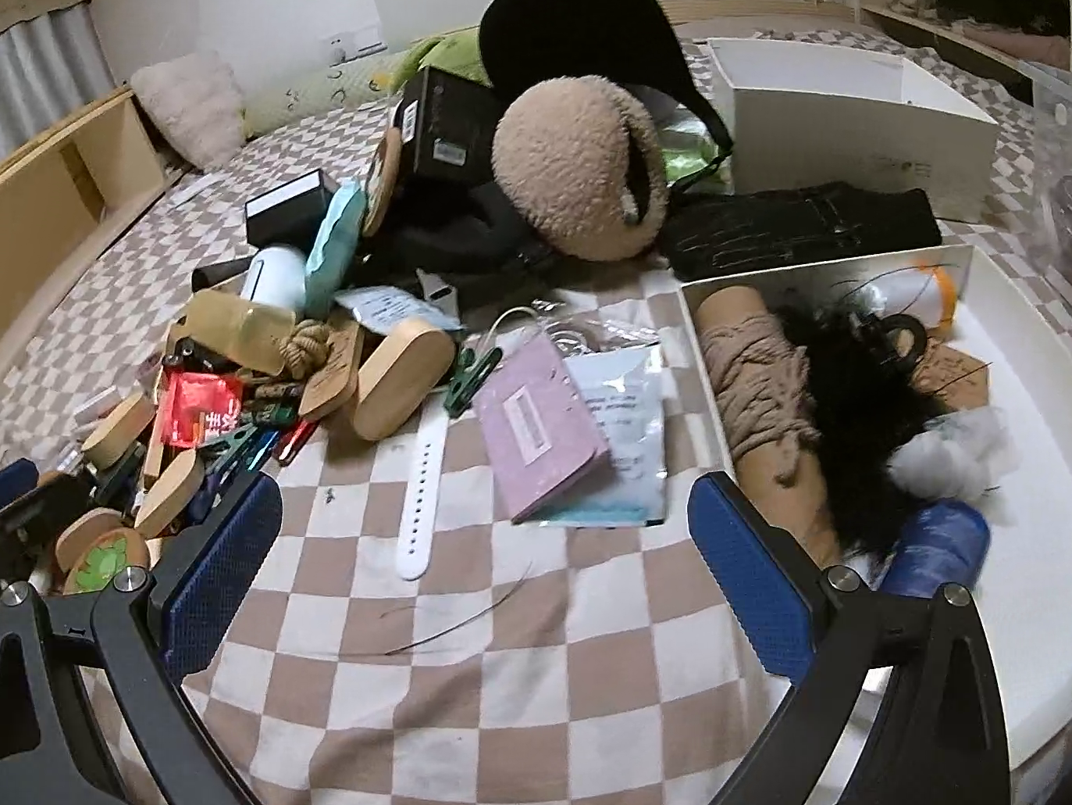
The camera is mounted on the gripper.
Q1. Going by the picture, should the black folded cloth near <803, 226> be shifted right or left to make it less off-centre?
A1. left

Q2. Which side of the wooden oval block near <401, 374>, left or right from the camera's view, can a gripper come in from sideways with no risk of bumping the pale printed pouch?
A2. left

